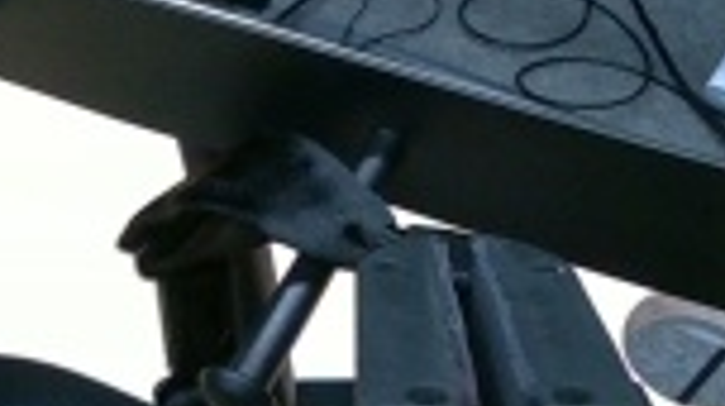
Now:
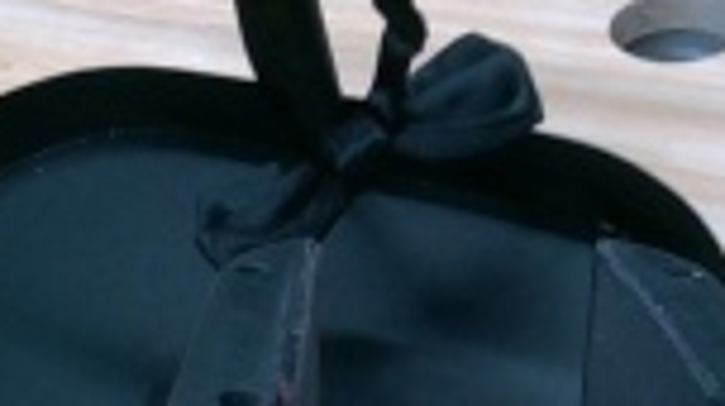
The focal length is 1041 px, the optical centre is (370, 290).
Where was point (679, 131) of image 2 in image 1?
out of view
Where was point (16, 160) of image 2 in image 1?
out of view
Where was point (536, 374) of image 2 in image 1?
out of view
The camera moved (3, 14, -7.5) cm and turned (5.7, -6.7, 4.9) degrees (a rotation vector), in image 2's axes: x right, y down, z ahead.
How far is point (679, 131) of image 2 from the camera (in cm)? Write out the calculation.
In image 1: out of view, so can't triangulate
Depth by eye ≈ 34.7 cm
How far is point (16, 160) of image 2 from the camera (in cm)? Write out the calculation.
In image 1: out of view, so can't triangulate
Depth by eye ≈ 40.2 cm
